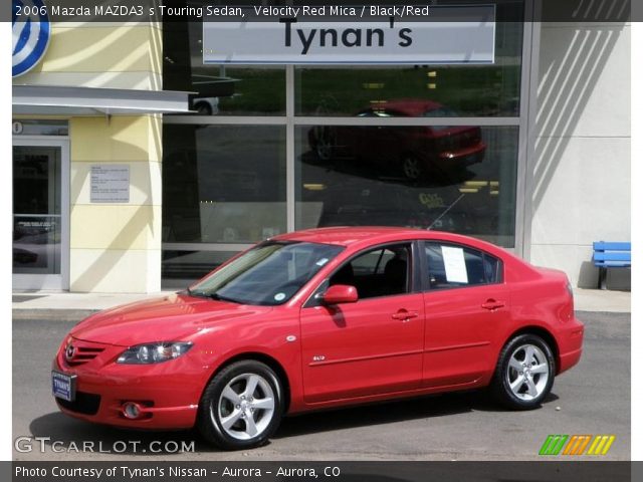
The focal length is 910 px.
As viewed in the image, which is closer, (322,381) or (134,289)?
(322,381)

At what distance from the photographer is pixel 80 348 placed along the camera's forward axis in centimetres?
655

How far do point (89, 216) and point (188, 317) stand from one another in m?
8.47

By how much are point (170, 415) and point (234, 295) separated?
1280mm

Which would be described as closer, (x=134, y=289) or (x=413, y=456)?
(x=413, y=456)

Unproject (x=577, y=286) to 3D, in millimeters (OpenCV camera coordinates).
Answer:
(4508, 806, 16016)

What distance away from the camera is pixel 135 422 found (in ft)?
20.7

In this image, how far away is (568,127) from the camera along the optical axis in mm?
15930

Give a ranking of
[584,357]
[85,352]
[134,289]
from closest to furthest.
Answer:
[85,352] → [584,357] → [134,289]

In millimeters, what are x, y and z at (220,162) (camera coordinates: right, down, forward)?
(-1787, -1396, 16078)

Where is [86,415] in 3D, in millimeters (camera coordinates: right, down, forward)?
(-1670, 1241, 6465)

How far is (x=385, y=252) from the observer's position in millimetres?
7574

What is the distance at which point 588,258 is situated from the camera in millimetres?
15977

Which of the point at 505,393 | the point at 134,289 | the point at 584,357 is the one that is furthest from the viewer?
the point at 134,289

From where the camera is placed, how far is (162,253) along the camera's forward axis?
16.1m

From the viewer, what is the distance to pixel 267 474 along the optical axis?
6.04m

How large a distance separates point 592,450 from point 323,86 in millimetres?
10092

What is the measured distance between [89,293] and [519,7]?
8652 millimetres

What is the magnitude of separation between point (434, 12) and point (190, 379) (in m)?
9.97

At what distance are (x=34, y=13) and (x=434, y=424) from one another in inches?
401

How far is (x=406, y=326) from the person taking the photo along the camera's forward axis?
7.23 meters

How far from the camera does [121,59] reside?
47.5 ft

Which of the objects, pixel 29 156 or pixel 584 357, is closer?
pixel 584 357
